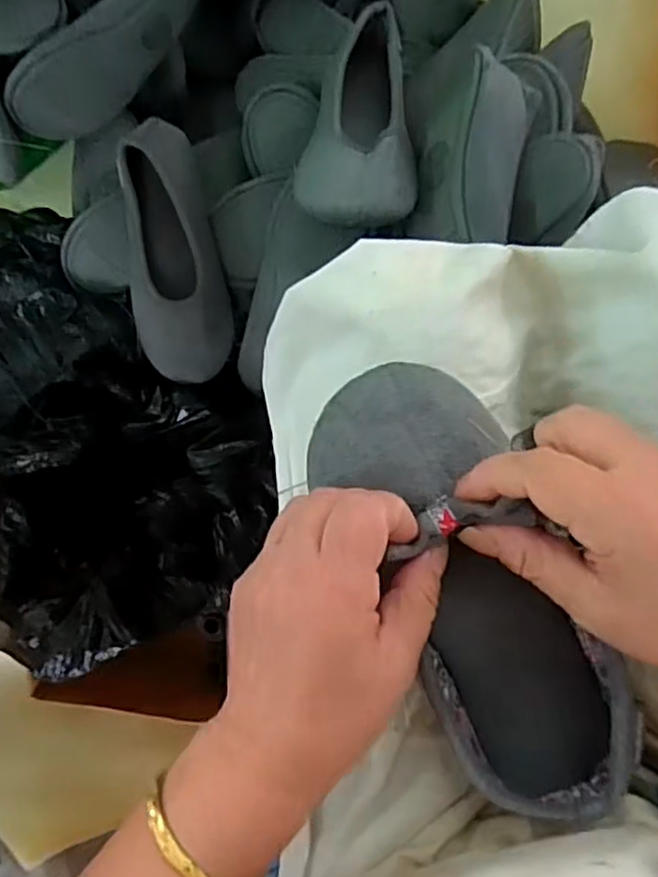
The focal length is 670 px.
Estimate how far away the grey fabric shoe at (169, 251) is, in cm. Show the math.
Opposite edges: (139, 125), (199, 383)
Physical size parallel to the image plane ≈ 24.9 cm
Size in pixels = √((199 − 139)² + (383 − 125)²) = 265 px
Distance = focal length × physical size ÷ size in pixels = 670 × 24.9 ÷ 265 = 63.0 cm
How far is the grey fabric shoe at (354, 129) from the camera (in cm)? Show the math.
Opposite edges: (375, 1), (374, 229)
Physical size parallel to the image plane ≈ 18.2 cm
Size in pixels = √((375 − 374)² + (229 − 1)²) = 228 px
Distance = focal length × physical size ÷ size in pixels = 670 × 18.2 ÷ 228 = 53.5 cm
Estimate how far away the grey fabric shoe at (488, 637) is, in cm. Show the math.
Opposite edges: (363, 376), (604, 818)
Physical size parallel to the image plane ≈ 23.1 cm
Size in pixels = √((604 − 363)² + (818 − 376)²) = 503 px
Distance = focal length × physical size ÷ size in pixels = 670 × 23.1 ÷ 503 = 30.8 cm
